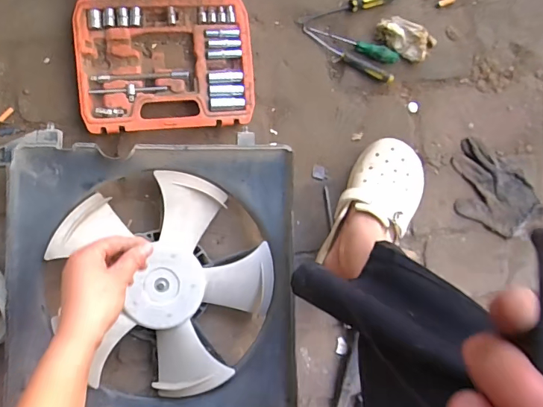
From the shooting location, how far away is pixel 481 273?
73.8cm

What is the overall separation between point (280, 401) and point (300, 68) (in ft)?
1.615

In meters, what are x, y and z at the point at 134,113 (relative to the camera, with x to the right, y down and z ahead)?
(-0.197, -0.129, 0.596)

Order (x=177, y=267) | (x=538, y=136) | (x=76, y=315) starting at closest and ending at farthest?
(x=76, y=315)
(x=177, y=267)
(x=538, y=136)

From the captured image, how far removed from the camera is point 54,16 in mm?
594

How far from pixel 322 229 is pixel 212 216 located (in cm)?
17.9

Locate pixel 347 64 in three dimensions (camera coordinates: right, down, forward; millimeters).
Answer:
(119, -220, 683)

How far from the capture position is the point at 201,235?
614 millimetres

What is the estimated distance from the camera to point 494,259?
743 mm

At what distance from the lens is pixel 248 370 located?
1.926 ft

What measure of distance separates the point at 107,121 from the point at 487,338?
55.5cm

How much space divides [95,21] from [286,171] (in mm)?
346

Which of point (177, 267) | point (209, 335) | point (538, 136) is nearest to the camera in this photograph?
point (177, 267)

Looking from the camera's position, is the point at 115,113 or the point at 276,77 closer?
the point at 115,113

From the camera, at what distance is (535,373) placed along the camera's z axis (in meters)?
0.140

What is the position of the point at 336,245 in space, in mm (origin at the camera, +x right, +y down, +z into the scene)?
(90, 59, 608)

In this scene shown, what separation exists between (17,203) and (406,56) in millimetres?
613

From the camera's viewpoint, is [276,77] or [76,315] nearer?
[76,315]

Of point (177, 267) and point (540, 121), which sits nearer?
point (177, 267)

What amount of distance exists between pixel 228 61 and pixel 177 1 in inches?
4.46

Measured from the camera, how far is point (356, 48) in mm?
681

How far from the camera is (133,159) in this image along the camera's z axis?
0.558 meters

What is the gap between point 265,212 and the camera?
0.600 metres
